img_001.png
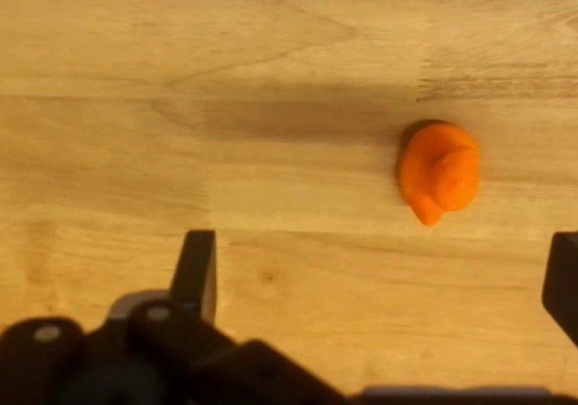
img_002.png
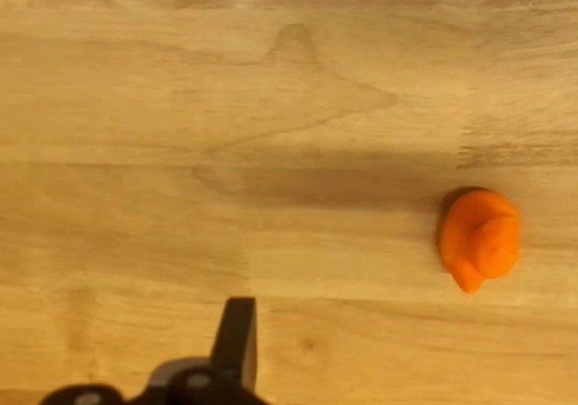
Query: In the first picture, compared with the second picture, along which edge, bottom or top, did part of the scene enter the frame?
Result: bottom
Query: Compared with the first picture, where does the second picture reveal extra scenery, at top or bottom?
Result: top
